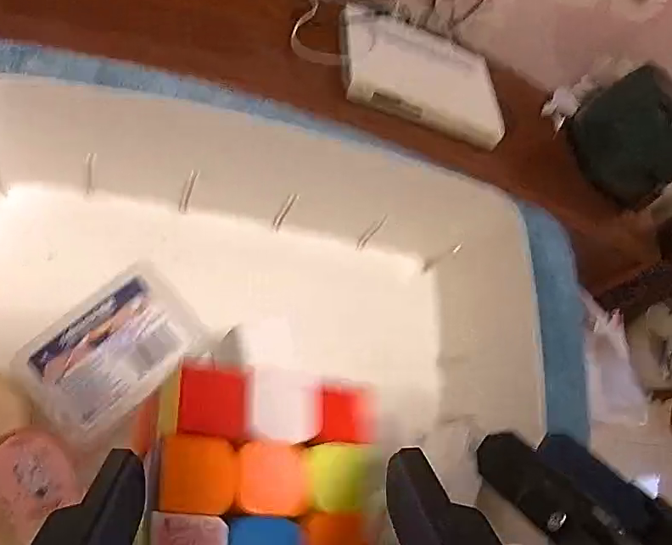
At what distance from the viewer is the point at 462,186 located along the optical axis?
296mm

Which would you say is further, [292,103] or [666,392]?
[666,392]

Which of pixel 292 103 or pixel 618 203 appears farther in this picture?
pixel 618 203

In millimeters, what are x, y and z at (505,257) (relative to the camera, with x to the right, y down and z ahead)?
(103, -11, 306)

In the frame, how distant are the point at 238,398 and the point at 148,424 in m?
0.05

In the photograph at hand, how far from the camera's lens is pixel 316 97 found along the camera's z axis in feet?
2.70

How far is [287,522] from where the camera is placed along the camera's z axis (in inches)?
7.55

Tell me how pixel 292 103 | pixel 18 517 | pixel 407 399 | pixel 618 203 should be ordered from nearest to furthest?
pixel 18 517, pixel 407 399, pixel 292 103, pixel 618 203

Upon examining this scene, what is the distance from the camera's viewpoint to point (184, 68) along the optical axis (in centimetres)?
74.1

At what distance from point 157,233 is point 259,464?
0.513ft

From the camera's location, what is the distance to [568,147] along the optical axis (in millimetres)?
1133

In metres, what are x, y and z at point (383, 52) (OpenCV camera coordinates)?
(0.096, -0.402, 0.895)

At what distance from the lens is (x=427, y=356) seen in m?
0.34

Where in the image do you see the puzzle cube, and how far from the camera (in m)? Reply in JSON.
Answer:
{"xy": [260, 489], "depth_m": 0.193}

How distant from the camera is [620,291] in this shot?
4.280ft

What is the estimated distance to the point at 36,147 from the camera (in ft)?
0.80

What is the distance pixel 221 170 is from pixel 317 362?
0.12 metres

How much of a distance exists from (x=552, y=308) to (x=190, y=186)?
0.30 m
